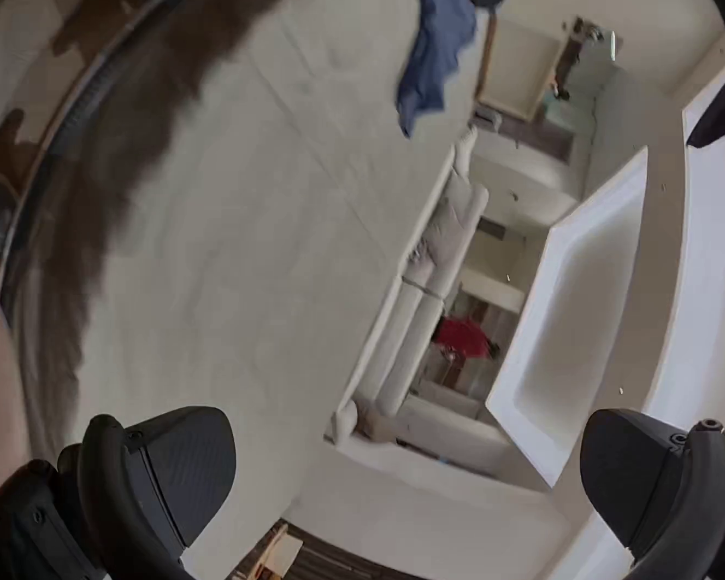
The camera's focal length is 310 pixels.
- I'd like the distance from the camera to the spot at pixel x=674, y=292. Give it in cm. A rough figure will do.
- approximately 157 cm
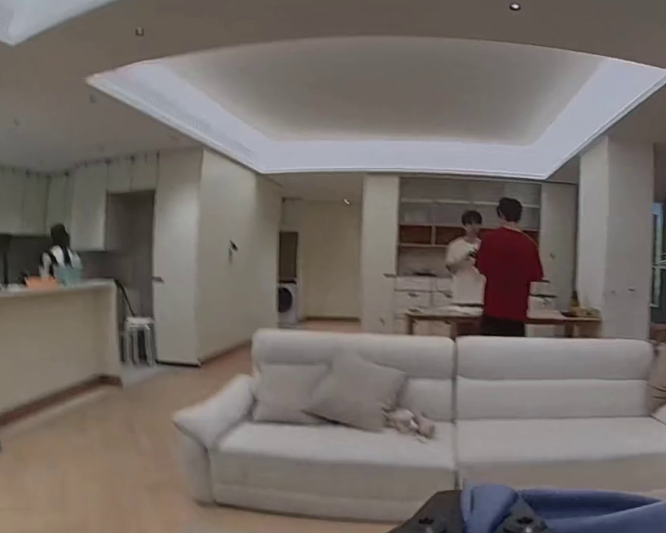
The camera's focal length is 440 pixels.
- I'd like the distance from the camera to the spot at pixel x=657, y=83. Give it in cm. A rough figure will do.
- approximately 206 cm
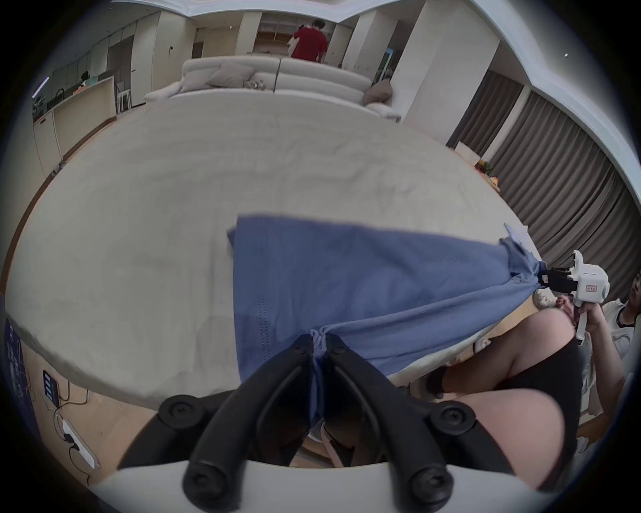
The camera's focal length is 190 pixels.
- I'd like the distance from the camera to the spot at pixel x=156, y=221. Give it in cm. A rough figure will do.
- approximately 14 cm
